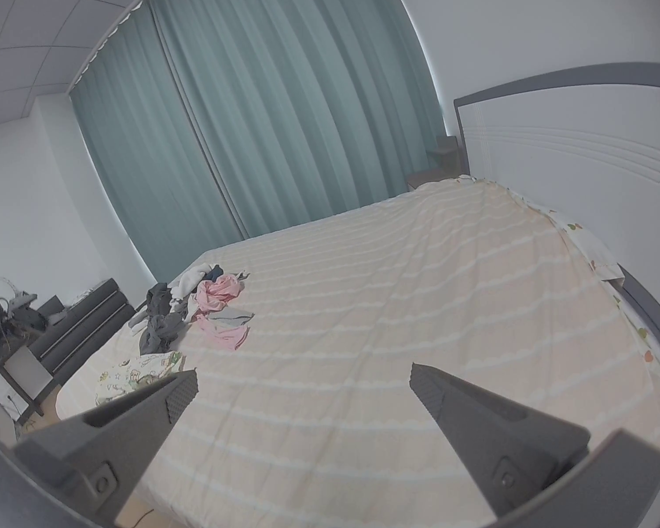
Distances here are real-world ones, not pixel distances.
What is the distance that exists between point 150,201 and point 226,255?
4.346ft

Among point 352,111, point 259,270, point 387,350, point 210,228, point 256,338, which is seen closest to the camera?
point 387,350

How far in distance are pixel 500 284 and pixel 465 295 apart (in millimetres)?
73

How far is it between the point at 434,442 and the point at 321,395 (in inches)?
8.46

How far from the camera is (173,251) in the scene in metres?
2.095

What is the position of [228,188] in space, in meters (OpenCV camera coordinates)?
(-0.822, -0.627, 1.692)

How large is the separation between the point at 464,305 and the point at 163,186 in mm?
2385

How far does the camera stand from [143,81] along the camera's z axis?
47.65 inches

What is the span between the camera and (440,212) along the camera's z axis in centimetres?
72.7

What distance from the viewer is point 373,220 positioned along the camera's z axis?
3.627 ft

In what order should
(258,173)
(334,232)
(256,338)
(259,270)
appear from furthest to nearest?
(258,173) → (334,232) → (259,270) → (256,338)

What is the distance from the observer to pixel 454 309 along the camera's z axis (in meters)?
0.443

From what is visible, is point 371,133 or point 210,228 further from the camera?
point 210,228

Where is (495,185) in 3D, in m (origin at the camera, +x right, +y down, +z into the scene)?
(0.614, -0.277, 0.721)

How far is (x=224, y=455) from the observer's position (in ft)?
1.026

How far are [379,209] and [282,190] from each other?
0.824m

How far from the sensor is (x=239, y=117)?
1400 mm

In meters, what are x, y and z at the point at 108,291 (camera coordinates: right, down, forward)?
(-2.406, 0.323, 1.774)

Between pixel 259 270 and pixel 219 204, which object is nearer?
pixel 259 270

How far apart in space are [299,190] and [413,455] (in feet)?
5.403

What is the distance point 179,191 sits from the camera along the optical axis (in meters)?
1.737

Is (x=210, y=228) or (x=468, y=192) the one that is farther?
(x=210, y=228)

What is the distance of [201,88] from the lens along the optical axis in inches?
50.62
